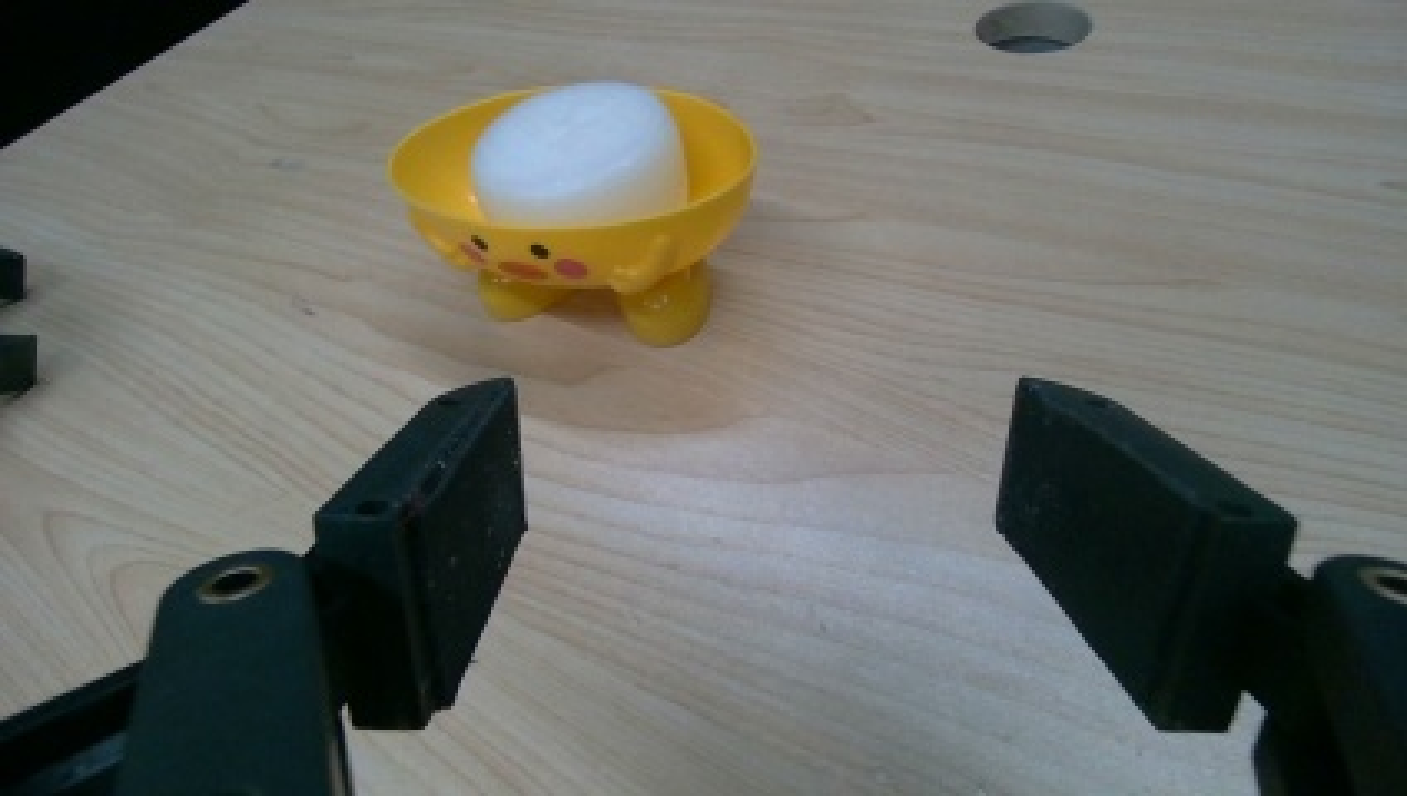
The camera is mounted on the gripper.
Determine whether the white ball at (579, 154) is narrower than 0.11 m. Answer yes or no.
yes
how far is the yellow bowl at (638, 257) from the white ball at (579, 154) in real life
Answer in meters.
My estimate is 0.035 m.
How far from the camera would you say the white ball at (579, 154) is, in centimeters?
I'd say 20.6 cm.
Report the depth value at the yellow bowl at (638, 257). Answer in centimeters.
I'd say 20.5 cm.
